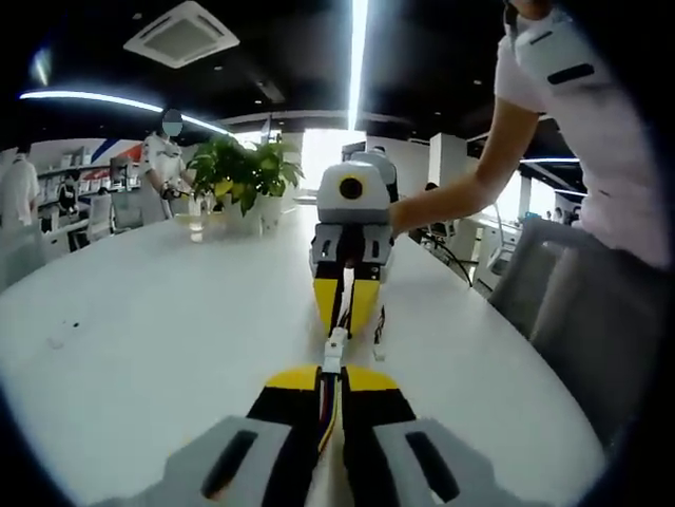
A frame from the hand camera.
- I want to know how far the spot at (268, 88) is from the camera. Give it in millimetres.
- 3259 millimetres
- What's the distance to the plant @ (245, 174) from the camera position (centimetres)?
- 55.0 centimetres
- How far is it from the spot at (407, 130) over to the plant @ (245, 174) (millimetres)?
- 5449 millimetres
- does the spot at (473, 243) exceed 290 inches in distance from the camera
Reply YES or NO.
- NO
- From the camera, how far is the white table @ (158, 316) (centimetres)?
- 20.2 centimetres
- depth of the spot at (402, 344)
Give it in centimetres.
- 20.9 centimetres
